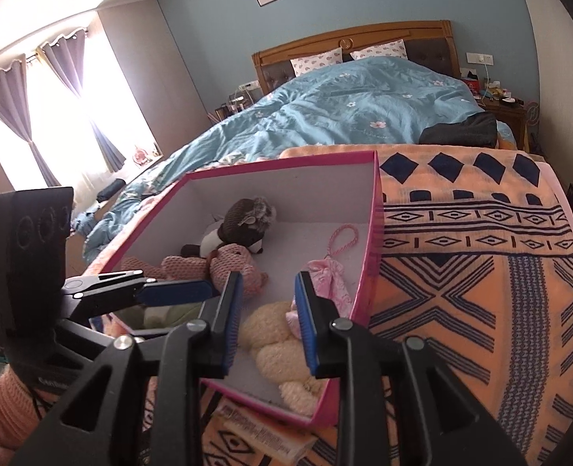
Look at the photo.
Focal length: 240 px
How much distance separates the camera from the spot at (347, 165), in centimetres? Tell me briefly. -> The camera is separated from the spot at (347, 165) by 24.9 centimetres.
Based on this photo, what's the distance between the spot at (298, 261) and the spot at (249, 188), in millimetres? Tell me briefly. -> The spot at (249, 188) lies at a distance from the spot at (298, 261) of about 121 millimetres.
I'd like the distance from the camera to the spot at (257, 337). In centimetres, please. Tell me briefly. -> The camera sees the spot at (257, 337) at a depth of 20.0 centimetres.
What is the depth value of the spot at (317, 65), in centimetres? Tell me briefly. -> The camera sees the spot at (317, 65) at a depth of 152.6 centimetres.
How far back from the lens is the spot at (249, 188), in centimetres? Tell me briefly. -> The distance between the lens and the spot at (249, 188) is 33.1 centimetres.
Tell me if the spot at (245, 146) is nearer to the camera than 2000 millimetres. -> yes
